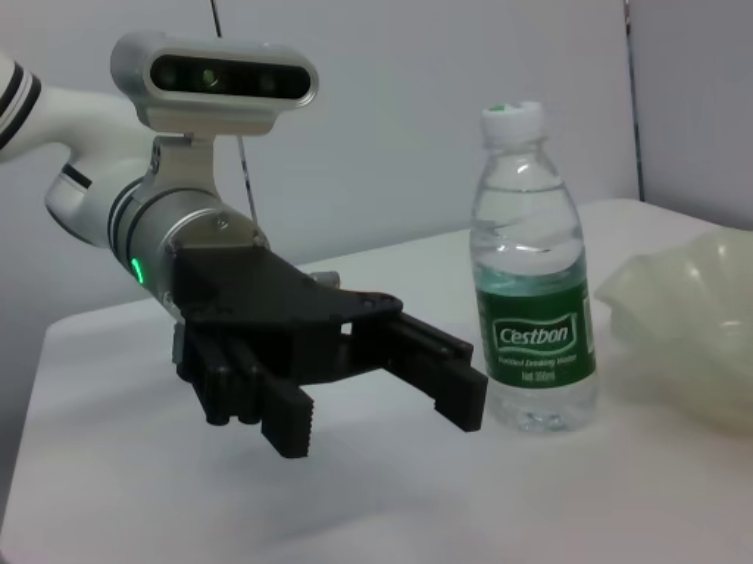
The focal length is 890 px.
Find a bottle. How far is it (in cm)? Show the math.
Pixel: (528, 257)
Edges: (511, 105), (547, 431)
Span in the image = √((547 - 511)² + (431 - 105)²) = 328 px
True span ≈ 17.8 cm
Distance from the camera = focal length · true span / span in the image = 890 · 17.8 / 328 = 48.3 cm
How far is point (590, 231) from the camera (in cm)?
83.9
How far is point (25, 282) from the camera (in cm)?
86.1
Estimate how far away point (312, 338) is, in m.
0.33
